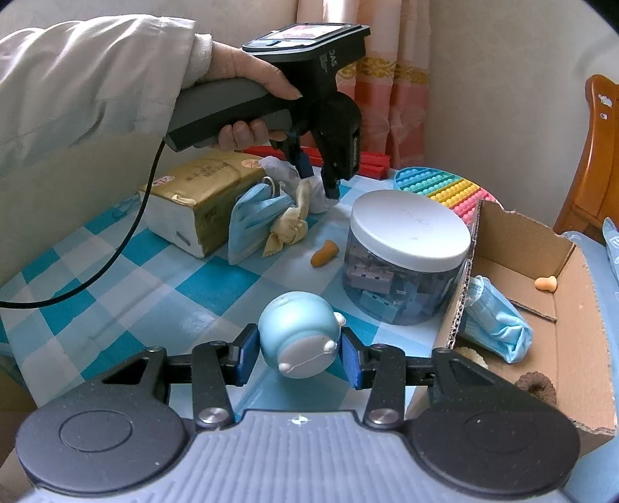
Question: Is the surface at (314, 87) set back farther from the camera than the surface at (139, 83)?
Answer: yes

Question: How far is the surface at (469, 291) located from the surface at (314, 87)? Roughly is fine.
Answer: It comes to 186 mm.

Question: I need to know which of the surface at (165, 88) and the surface at (291, 156) is farther from the camera.
Answer: The surface at (291, 156) is further.

Question: Distance from the surface at (389, 301) to the surface at (291, 156)? Roughly is fine.
Answer: Best guess: 194 mm.

Question: The surface at (196, 160): less than 100 mm from camera?
Answer: no

Question: How far into the scene is the surface at (469, 291), counting from the camera? Roughly is fine.
Answer: The camera is 174 mm from the surface at (469, 291).

Question: In the actual world, the surface at (139, 83) is how far from the surface at (165, 88)? Roughly is fine.
Answer: They're about 17 mm apart.

